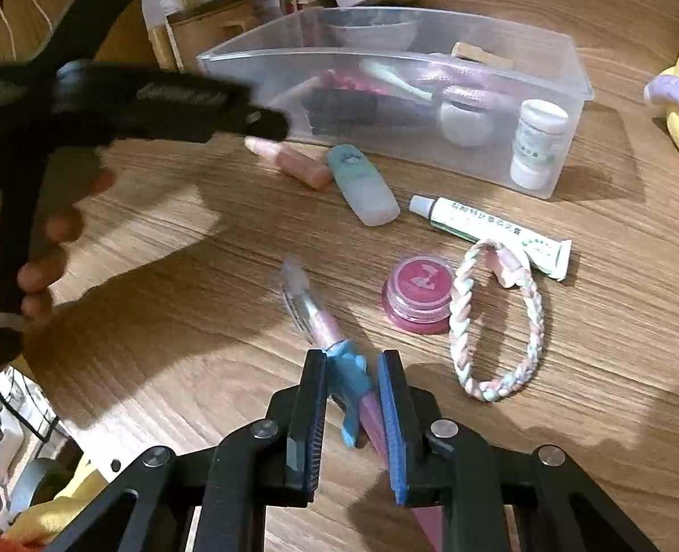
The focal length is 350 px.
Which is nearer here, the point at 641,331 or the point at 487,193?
the point at 641,331

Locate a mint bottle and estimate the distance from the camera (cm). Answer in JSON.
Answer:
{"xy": [364, 181], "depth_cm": 18.4}

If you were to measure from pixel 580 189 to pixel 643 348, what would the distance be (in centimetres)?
11.3

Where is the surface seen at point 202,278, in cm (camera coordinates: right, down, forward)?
(-7.1, 0.1, 17.4)

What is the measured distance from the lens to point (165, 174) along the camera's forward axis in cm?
25.2

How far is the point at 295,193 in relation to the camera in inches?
8.18

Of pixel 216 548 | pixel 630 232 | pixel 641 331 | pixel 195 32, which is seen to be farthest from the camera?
pixel 195 32

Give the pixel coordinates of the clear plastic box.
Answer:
(554, 67)

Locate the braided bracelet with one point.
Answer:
(498, 319)

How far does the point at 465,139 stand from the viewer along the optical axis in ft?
0.586

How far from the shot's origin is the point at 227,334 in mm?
151

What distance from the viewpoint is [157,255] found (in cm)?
19.1

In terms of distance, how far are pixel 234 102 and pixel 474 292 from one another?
0.433 feet

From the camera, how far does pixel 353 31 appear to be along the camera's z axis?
294mm

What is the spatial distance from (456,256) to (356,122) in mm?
108

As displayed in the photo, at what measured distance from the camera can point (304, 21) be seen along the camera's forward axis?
0.925 ft

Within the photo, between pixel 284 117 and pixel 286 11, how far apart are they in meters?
0.226

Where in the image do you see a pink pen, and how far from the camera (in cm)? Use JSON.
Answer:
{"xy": [321, 322], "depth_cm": 13.6}

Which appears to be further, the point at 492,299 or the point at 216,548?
the point at 492,299

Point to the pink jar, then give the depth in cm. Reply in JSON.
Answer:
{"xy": [419, 292], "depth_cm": 13.5}

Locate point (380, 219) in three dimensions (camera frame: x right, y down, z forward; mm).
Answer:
(20, -28, 175)

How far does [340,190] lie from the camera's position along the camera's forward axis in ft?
0.666
